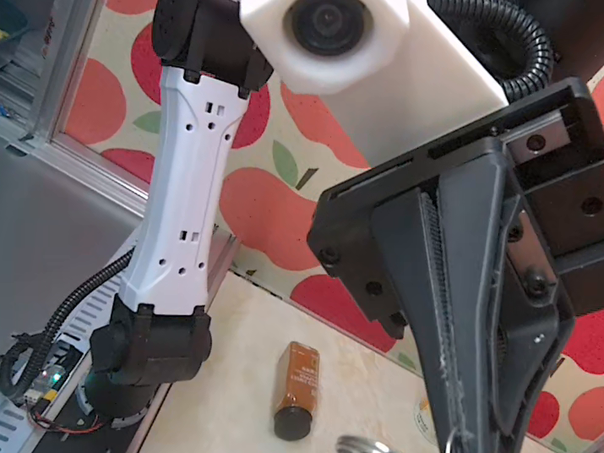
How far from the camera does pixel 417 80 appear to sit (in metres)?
0.167

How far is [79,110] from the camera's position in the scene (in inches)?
33.22

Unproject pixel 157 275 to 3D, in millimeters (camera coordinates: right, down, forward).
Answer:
(-115, 38, 509)

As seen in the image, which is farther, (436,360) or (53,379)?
(53,379)

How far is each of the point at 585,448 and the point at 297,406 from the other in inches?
24.83

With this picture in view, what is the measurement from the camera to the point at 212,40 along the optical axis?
1.565ft

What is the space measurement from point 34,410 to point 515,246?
529mm

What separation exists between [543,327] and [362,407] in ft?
2.090

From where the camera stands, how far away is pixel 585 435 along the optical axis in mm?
959

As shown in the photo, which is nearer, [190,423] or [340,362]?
[190,423]

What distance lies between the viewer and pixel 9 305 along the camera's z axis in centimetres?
64.4

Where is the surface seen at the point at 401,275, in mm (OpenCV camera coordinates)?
(30, 13, 161)

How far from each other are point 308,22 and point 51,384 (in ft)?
1.783

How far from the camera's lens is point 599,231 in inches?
6.73

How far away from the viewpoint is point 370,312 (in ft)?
0.703

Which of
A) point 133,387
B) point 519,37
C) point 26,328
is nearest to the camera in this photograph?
point 519,37

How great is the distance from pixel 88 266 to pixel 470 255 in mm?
649

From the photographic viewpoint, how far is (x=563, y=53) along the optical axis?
20.9cm

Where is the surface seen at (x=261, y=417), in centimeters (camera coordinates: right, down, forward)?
(-4.0, 21.0, 68.7)

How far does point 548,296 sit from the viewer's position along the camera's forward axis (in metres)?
0.169

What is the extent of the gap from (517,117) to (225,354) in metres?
0.605

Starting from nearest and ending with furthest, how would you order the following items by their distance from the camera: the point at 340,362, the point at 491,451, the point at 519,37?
the point at 491,451 < the point at 519,37 < the point at 340,362

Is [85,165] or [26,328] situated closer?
[26,328]
